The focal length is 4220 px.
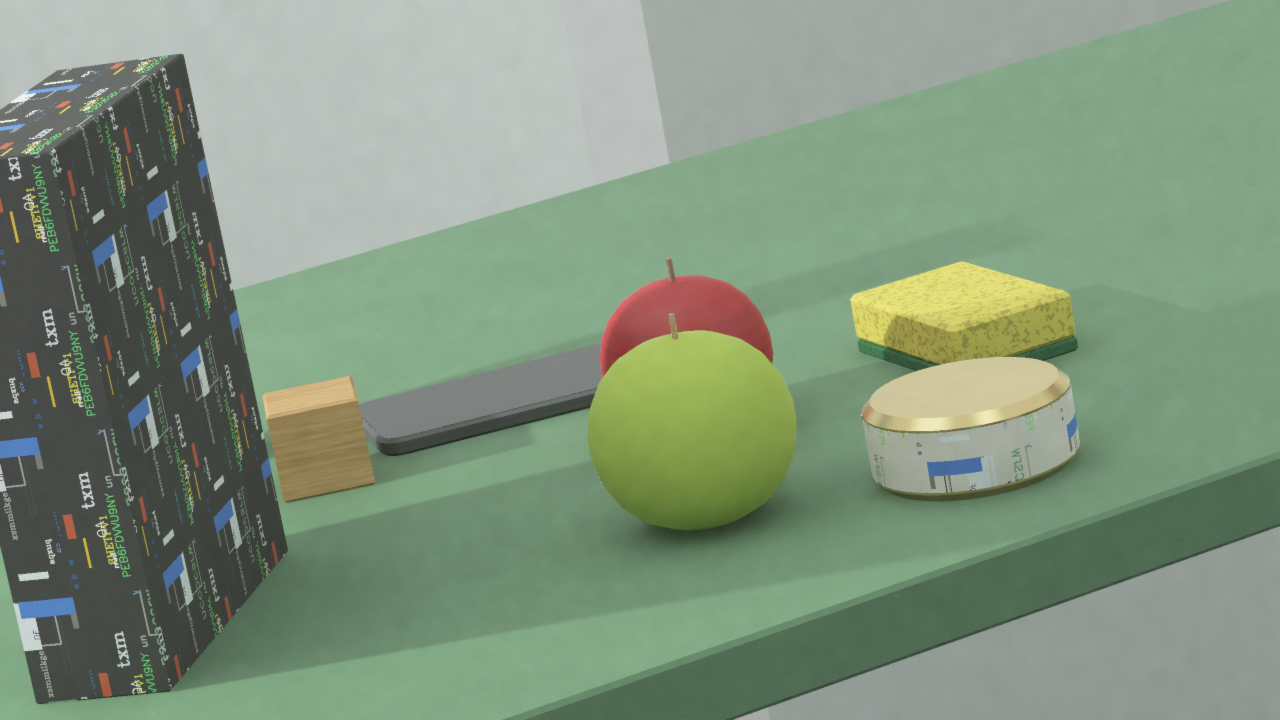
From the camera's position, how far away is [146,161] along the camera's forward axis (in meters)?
1.66

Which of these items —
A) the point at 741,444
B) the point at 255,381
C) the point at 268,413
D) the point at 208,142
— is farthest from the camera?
the point at 208,142

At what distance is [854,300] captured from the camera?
1.90 metres

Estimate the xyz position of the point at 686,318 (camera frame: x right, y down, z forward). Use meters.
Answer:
(0.020, -0.018, 1.789)

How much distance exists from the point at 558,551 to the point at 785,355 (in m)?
0.25

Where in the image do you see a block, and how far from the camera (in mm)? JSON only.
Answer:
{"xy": [318, 439], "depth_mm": 1833}

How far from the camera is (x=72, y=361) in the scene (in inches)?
62.53

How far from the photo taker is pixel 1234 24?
95.62 inches

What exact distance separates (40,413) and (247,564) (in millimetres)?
152

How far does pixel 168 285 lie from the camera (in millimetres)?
1667

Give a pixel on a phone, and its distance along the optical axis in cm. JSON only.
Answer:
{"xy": [483, 402], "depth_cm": 190.8}

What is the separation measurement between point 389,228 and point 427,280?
2.05 m

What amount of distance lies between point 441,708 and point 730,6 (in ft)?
6.19

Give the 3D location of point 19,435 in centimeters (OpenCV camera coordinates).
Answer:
(-23.5, 2.9, 160.2)

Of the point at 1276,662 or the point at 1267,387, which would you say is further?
the point at 1276,662

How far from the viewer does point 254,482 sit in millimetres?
1738

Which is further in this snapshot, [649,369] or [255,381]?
[255,381]

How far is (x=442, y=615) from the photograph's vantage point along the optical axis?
1.65 metres

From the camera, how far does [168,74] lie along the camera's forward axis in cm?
169.2
